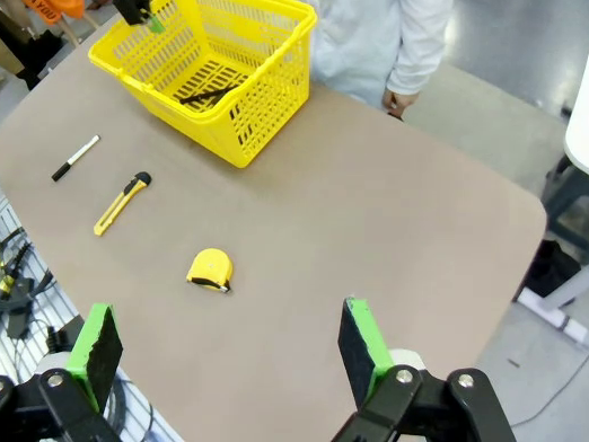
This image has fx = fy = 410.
Query: Tell me the width of the small rounded yellow tape measure at pixel (211, 270) in the real world.
Result: Approximately 61 millimetres.
Query: how far is the small rounded yellow tape measure at pixel (211, 270) from the yellow basket at pixel (236, 41) in real life
Result: Around 441 millimetres.
Query: Which of the small rounded yellow tape measure at pixel (211, 270) or the yellow basket at pixel (236, 41) is the shorter distance from the camera?
Result: The small rounded yellow tape measure, I think.
